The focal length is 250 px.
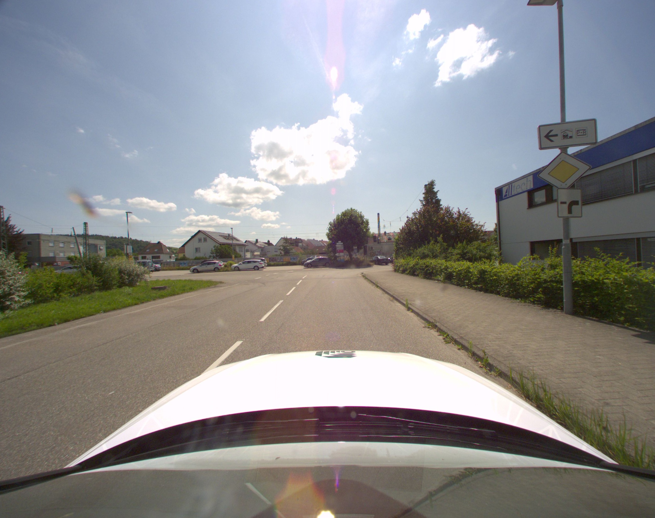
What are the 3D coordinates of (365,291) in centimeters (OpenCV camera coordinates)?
(147, 148, 1088)

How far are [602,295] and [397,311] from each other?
13.1ft

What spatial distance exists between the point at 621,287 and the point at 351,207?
36.7 metres

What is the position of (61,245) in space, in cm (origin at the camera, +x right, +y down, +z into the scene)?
(-7849, -346, 7103)

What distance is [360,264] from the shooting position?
37.6 meters

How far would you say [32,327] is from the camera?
7298 millimetres

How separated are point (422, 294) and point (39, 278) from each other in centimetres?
1572

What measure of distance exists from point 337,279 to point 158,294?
34.8 feet

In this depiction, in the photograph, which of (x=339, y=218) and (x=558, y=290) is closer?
(x=558, y=290)

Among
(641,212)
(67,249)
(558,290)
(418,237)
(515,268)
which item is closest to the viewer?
(558,290)

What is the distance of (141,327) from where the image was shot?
6.54 metres

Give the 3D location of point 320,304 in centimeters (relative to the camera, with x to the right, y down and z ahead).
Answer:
(-39, 151, 796)

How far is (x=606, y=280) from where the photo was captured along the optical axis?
15.0ft

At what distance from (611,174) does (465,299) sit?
30.0 feet

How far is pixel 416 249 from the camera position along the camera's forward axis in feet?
58.8

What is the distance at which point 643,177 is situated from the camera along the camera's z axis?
8.98 meters

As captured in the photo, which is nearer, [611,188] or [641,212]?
[641,212]

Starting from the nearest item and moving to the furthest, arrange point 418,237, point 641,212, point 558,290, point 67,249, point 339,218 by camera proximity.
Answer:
point 558,290 → point 641,212 → point 418,237 → point 339,218 → point 67,249

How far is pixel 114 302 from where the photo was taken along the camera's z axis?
1019 cm

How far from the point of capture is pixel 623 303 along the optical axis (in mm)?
4408

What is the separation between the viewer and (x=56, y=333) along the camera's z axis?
6.32 meters

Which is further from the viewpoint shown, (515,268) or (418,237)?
(418,237)

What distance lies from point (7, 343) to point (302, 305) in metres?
7.01
